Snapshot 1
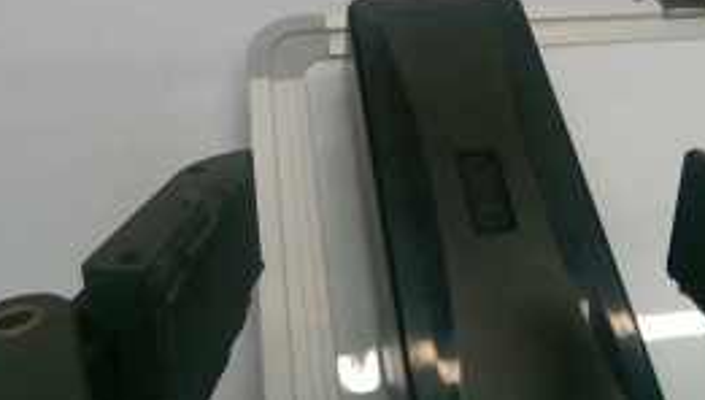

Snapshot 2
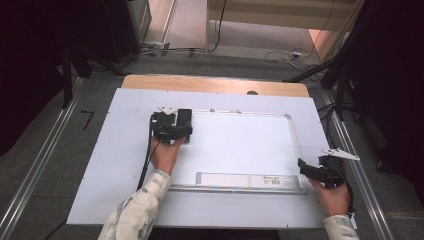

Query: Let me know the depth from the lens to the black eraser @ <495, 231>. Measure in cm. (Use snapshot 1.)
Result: 12.7cm.
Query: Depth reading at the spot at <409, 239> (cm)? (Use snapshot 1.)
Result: 12.5cm.
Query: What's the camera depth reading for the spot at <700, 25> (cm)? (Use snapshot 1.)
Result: 19.3cm.
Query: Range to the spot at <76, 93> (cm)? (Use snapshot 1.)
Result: 18.7cm.
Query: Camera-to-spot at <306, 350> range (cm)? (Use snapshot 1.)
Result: 14.2cm.
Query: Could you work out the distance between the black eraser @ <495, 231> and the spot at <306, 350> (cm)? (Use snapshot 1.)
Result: 5.3cm.
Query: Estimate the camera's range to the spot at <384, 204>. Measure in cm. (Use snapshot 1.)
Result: 12.9cm.
